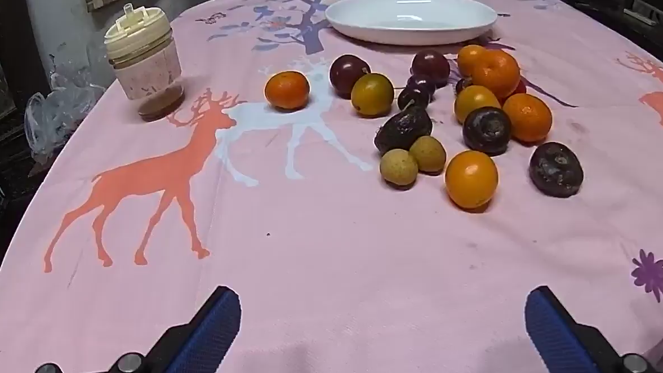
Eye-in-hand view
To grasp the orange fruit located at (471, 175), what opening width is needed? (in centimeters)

3.4 centimeters.

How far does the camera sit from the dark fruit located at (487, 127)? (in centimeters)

25.2 centimeters.

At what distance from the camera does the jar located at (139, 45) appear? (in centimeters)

27.2 centimeters.

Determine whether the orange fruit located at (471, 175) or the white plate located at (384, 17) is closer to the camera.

The orange fruit.

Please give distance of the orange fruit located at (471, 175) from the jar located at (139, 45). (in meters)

0.344 meters.

